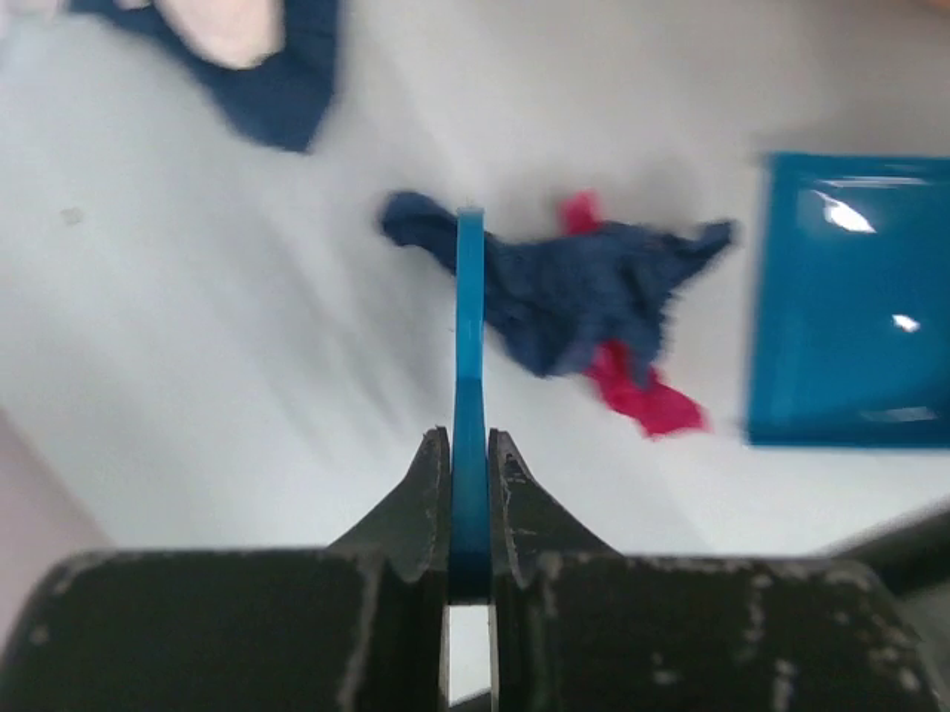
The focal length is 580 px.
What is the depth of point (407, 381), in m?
0.277
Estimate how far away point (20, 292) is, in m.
0.278
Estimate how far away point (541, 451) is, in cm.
28.3
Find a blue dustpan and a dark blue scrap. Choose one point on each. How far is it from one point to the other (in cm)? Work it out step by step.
Blue dustpan: at (852, 318), depth ≈ 25.3 cm
Dark blue scrap: at (561, 295), depth ≈ 23.3 cm
Gap in the image plane ≈ 13.2 cm
Depth gap = 25.3 - 23.3 = 2.0 cm
Straight-line distance = sqrt(gap in the image plane^2 + depth gap^2) = sqrt(13.2^2 + 2.0^2) = 13.4 cm
